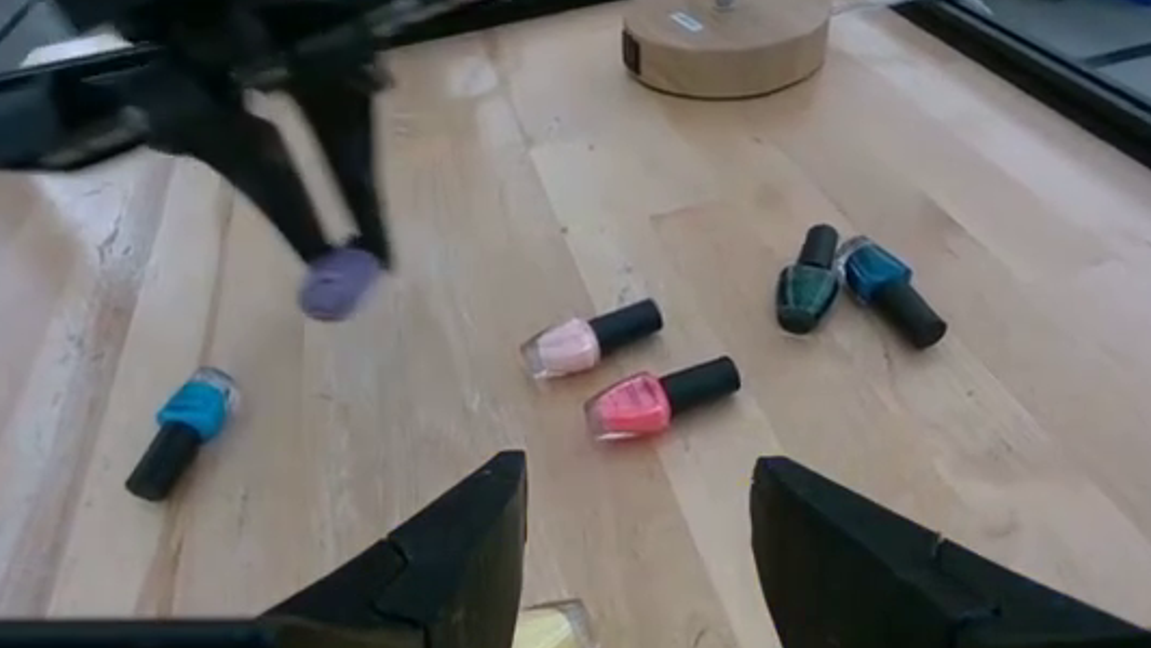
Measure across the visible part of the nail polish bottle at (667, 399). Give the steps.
True span ≈ 6.3 cm
Opposite edges: (585, 416), (740, 385)
Span in the image = √((740 - 585)² + (416 - 385)²) = 158 px
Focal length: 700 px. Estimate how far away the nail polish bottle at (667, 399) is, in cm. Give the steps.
Depth = focal length · true span / span in the image = 700 · 6.3 / 158 = 27.9 cm
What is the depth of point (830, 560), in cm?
7.7
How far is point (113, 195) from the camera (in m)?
0.459
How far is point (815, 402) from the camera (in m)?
0.281
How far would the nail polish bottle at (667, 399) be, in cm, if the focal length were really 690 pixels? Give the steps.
Depth = focal length · true span / span in the image = 690 · 6.3 / 158 = 27.5 cm
